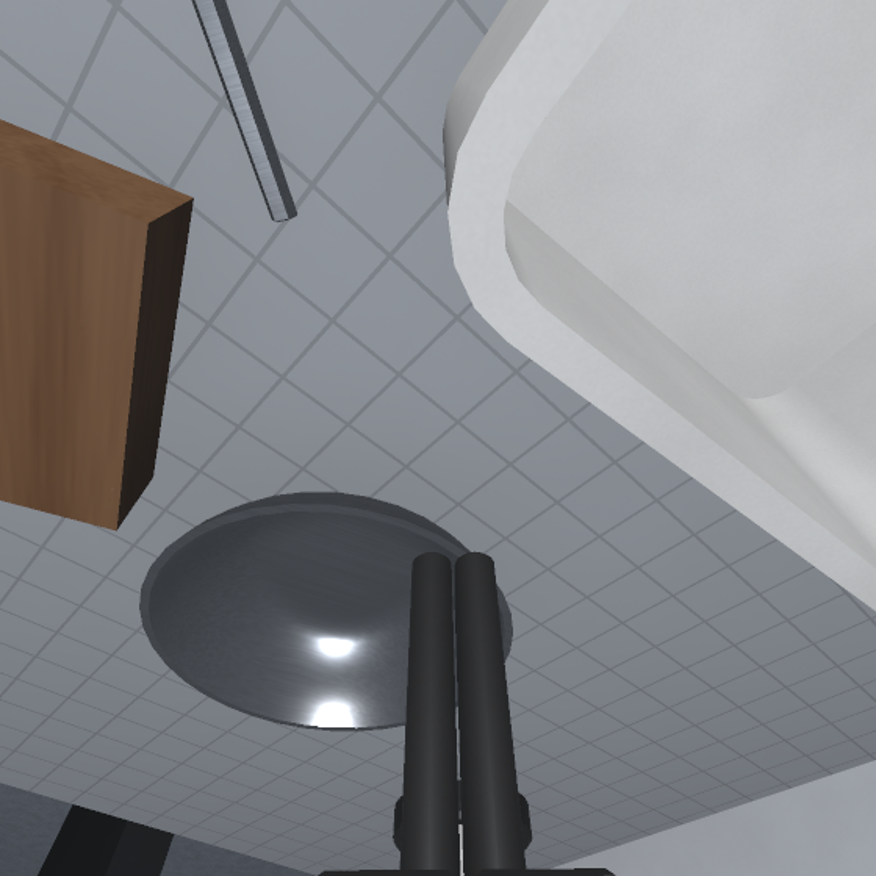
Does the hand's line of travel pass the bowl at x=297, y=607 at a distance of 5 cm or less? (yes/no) No.
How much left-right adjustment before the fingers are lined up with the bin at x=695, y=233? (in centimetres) 6.5 cm right.
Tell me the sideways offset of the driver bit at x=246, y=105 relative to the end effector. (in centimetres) 4.7 cm left.
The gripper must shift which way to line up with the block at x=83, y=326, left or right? Left.
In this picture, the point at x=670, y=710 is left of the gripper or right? Right.
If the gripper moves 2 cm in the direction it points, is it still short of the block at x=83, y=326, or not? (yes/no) Yes.
